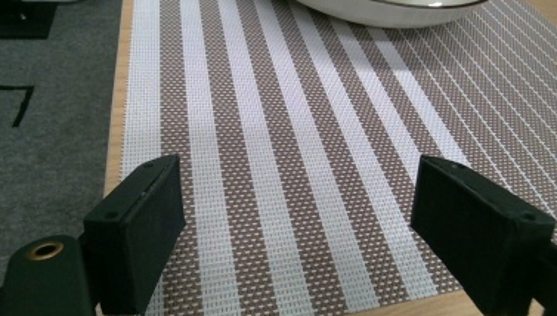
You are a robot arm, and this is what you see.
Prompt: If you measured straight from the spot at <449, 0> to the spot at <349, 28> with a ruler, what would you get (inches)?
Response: 3.2

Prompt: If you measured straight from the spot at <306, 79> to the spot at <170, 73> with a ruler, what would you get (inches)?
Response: 2.6

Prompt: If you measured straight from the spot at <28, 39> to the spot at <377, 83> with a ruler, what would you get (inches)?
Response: 50.4

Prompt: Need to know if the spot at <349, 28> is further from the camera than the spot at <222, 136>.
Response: Yep.

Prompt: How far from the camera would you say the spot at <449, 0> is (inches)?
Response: 8.7

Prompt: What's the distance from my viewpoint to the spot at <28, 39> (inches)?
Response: 40.6

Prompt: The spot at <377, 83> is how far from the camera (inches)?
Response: 6.8

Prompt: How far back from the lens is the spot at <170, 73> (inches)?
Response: 6.0

